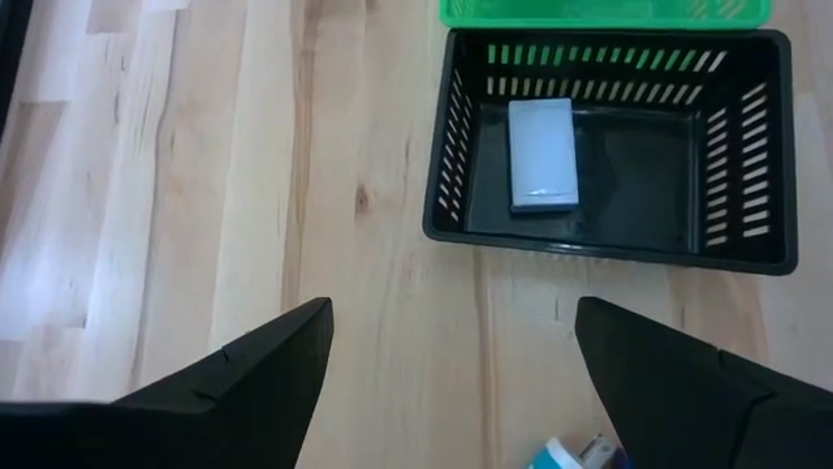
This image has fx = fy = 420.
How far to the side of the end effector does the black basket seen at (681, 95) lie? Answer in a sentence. Lining my fingers up with the black basket seen at (681, 95) takes a sideways move of 13.3 cm right.
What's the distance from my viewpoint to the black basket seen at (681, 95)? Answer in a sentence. In camera coordinates, the black basket seen at (681, 95) has a depth of 23.0 cm.
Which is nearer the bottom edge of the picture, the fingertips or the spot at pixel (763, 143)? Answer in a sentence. The fingertips are nearer the bottom of the picture than the spot at pixel (763, 143).
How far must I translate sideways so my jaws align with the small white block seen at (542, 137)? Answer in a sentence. For the fingers to line up with the small white block seen at (542, 137), the hand should shift 5.7 cm right.
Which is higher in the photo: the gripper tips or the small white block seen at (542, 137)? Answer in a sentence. The small white block seen at (542, 137) is higher in the photo.
